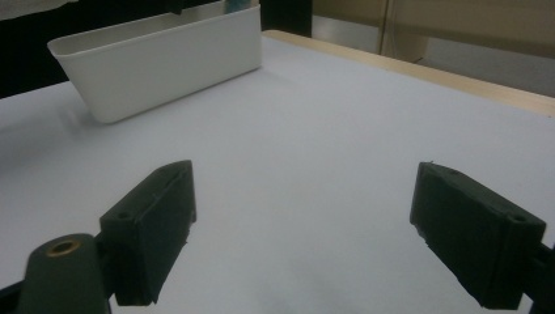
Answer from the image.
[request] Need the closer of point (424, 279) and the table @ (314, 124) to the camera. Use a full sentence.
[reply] From the camera's viewpoint, the closer of point (424, 279) and the table @ (314, 124) is point (424, 279).
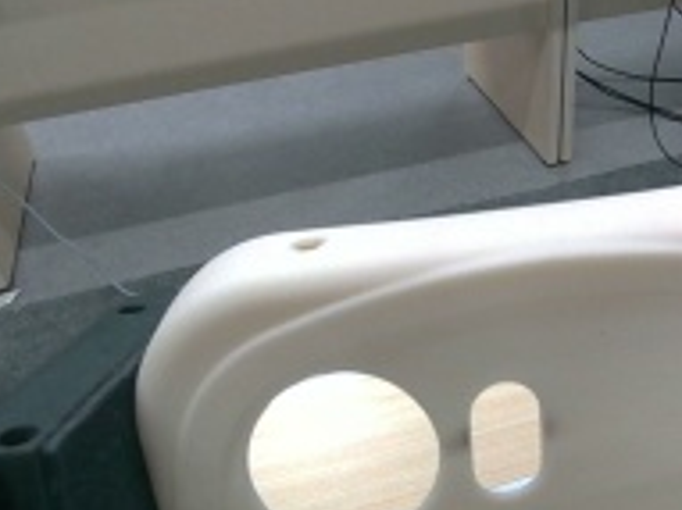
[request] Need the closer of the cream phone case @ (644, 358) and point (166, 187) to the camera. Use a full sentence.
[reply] From the camera's viewpoint, the closer of the cream phone case @ (644, 358) and point (166, 187) is the cream phone case @ (644, 358).
